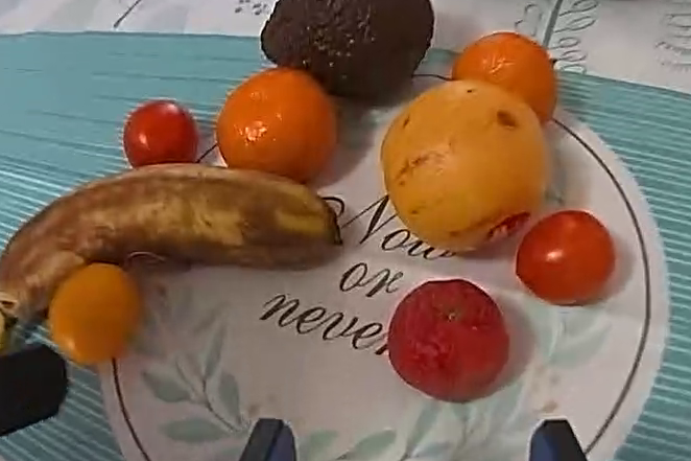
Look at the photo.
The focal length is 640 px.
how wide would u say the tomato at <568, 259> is About 30 mm.
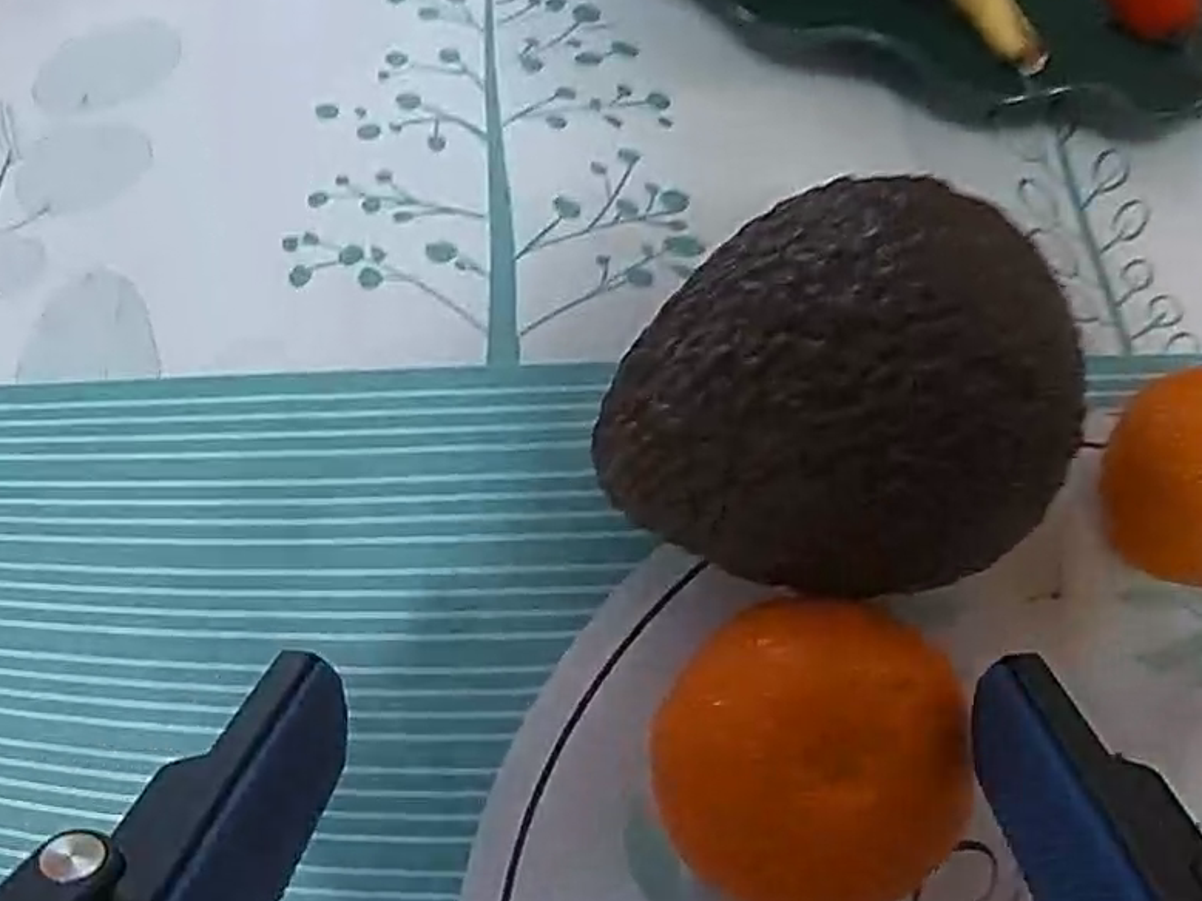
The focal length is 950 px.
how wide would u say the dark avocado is About 60 mm.
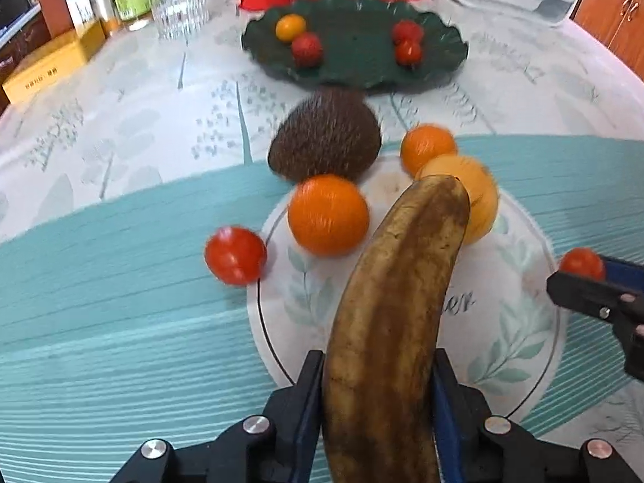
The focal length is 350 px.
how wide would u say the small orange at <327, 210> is About 44 mm.
